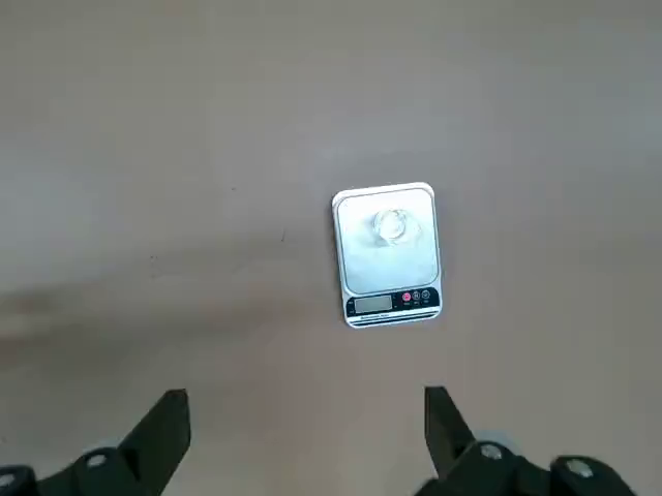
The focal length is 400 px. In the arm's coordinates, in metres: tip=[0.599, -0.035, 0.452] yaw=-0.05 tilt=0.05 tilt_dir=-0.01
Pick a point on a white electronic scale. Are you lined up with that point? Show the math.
White electronic scale: at (357, 264)
Where the gripper would land: (311, 252)
Offset right in the picture ≈ 0.066 m
Offset up in the picture ≈ -0.014 m
Picture right, in the arm's axes = (cos(yaw), sin(yaw)) = (cos(-0.05), sin(-0.05)) = (0.999, -0.050)
Picture up, in the arm's axes = (-sin(yaw), cos(yaw)) = (0.050, 0.999)
Move = offset right * picture right + offset up * picture up = 0.066 * (0.999, -0.050) + (-0.014) * (0.050, 0.999) = (0.065, -0.017) m
Goal = tip + move = (0.599, -0.035) + (0.065, -0.017) = (0.664, -0.052) m
Length of the move = sqrt(0.065^2 + (-0.017)^2) = 0.067 m
Lined up (within 0.02 m)? 0.067 >= 0.02, so no
